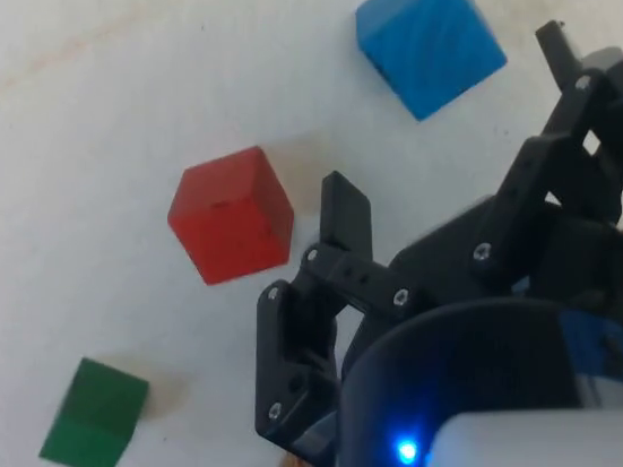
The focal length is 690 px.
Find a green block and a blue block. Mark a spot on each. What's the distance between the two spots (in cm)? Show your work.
Green block: at (93, 427), depth: about 44.6 cm
Blue block: at (424, 34), depth: about 29.2 cm
Gap across the image: about 29.1 cm
Depth gap = 44.6 - 29.2 = 15.4 cm
Distance = sqrt(gap across the image^2 + depth gap^2) = sqrt(29.1^2 + 15.4^2) = 32.9 cm
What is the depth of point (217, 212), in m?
0.349
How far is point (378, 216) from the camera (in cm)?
41.2
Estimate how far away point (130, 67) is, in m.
0.362
